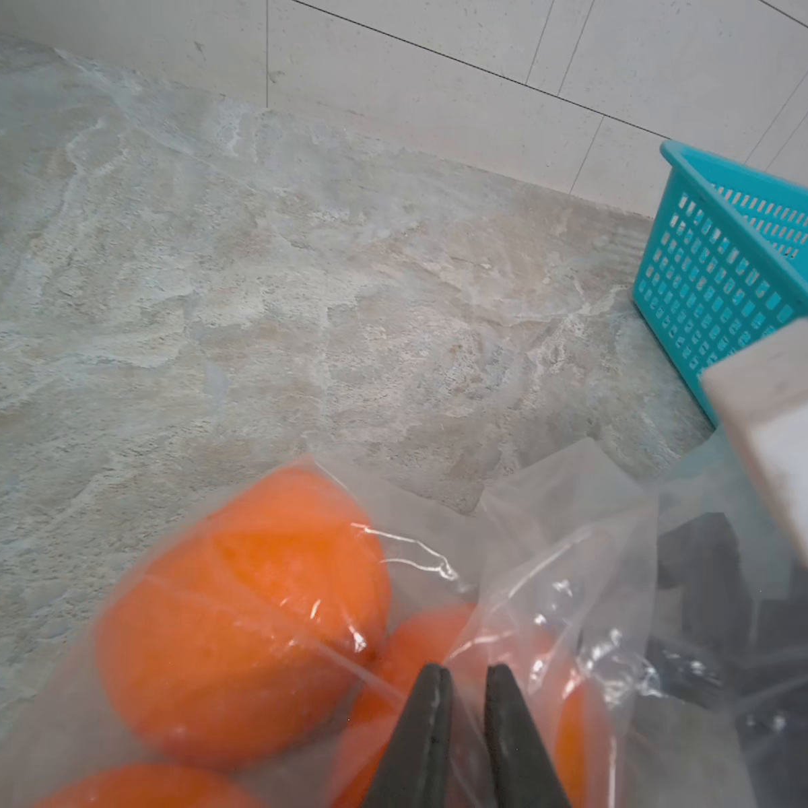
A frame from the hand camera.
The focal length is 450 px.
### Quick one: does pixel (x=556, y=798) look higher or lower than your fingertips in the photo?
Lower.

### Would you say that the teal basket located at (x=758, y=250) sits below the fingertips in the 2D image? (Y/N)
N.

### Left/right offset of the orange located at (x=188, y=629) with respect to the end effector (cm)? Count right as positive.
-7.8

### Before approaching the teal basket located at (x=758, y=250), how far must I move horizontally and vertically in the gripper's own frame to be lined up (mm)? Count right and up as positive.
(168, 54)

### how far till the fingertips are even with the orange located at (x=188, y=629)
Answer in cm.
2.6

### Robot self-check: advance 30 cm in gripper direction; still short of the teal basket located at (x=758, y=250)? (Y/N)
N.

